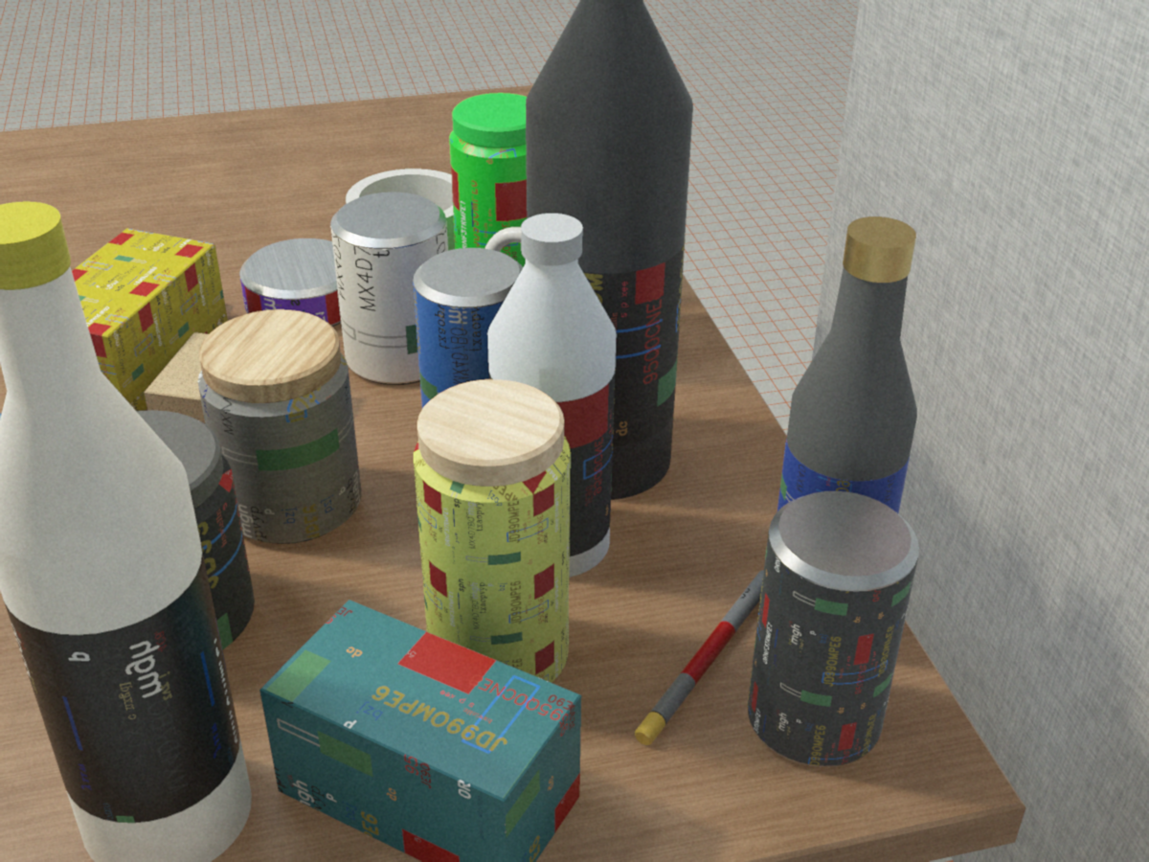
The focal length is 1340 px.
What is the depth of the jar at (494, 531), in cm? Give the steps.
Actual span: about 7.0 cm
Opposite edges: (419, 531), (569, 531)
Span in pixels = 569 - 419 = 150 px
Depth = focal length * actual span / span in pixels = 1340 * 7.0 / 150 = 62.5 cm
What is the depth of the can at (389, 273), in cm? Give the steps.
Actual span: about 12.6 cm
Opposite edges: (389, 192), (389, 384)
Span in pixels = 384 - 192 = 192 px
Depth = focal length * actual span / span in pixels = 1340 * 12.6 / 192 = 87.9 cm
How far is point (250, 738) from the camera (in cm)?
65.4
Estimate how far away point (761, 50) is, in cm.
341.8
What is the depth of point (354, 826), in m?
0.61
